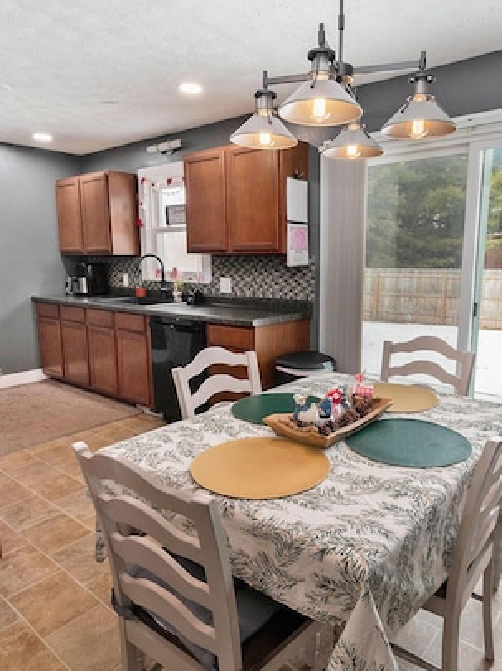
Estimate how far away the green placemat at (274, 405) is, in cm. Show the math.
Endpoints: (233, 416), (316, 396)
Real span ≈ 33.2 cm
Span in pixels = √((316 - 233)² + (416 - 396)²) = 85 px
Focal length ≈ 470 px
Depth = focal length × real span / span in pixels = 470 × 33.2 / 85 = 183.6 cm
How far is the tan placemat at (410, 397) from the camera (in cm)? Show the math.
Endpoints: (376, 396), (439, 402)
Real span ≈ 26.2 cm
Span in pixels = √((439 - 376)² + (402 - 396)²) = 63 px
Depth = focal length × real span / span in pixels = 470 × 26.2 / 63 = 195.5 cm
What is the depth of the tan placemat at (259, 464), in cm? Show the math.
Endpoints: (189, 471), (330, 466)
Real span ≈ 39.2 cm
Span in pixels = √((330 - 189)² + (471 - 466)²) = 141 px
Depth = focal length × real span / span in pixels = 470 × 39.2 / 141 = 130.7 cm
